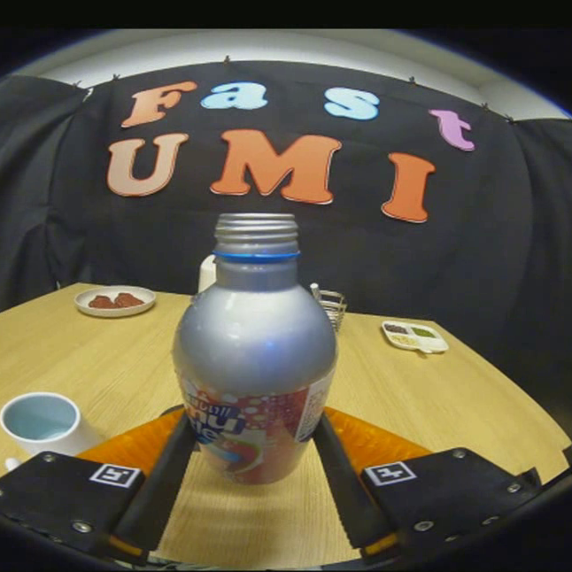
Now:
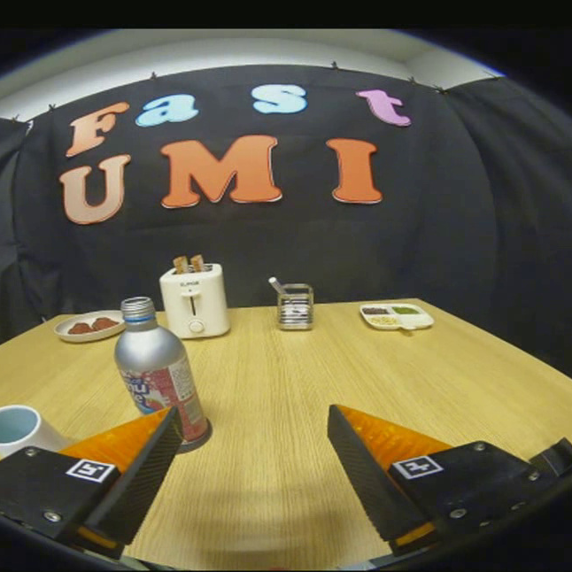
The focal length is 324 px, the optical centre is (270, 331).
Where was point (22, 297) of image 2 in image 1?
[42, 260]
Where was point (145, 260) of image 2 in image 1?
[180, 242]
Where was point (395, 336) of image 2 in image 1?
[411, 356]
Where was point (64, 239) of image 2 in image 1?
[99, 207]
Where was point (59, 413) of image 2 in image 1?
[78, 394]
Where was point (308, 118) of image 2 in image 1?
[376, 127]
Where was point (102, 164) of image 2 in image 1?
[157, 139]
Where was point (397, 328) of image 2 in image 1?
[414, 349]
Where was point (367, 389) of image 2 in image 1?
[382, 409]
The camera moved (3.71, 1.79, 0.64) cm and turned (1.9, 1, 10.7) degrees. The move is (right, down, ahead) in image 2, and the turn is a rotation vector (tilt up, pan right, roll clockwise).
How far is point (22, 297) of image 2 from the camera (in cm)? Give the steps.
Match in image 1: (42, 260)
Lens distortion: too large to triangulate
Depth by eye ≈ 72.9 cm
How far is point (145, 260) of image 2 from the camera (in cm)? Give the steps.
Match in image 1: (180, 242)
Lens distortion: too large to triangulate
Depth by eye ≈ 76.2 cm
